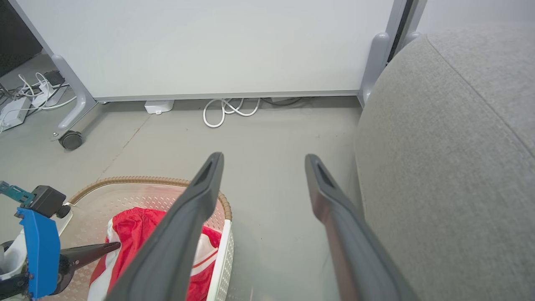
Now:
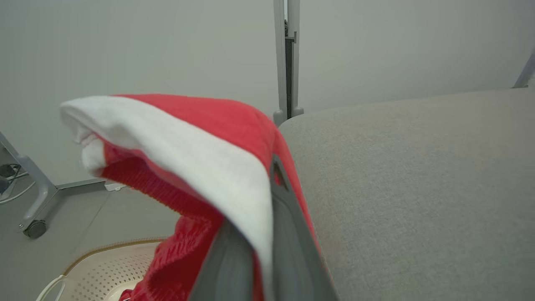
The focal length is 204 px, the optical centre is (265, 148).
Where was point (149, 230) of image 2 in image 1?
[185, 166]
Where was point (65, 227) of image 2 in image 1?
[100, 144]
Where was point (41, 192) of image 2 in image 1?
[78, 102]
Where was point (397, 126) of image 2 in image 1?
out of view
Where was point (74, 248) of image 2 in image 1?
[105, 168]
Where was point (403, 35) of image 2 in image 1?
out of view
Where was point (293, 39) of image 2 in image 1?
out of view
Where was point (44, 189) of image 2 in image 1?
[82, 98]
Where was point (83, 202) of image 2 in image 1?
[122, 120]
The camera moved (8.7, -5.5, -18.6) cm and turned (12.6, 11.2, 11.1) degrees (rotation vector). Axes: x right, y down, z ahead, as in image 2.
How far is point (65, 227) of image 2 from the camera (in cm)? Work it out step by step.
In image 1: (100, 144)
Lens distortion: too large to triangulate
Estimated depth ≈ 70.6 cm
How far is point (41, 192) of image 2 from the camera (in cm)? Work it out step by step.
In image 1: (78, 102)
Lens distortion: too large to triangulate
Estimated depth ≈ 74.2 cm
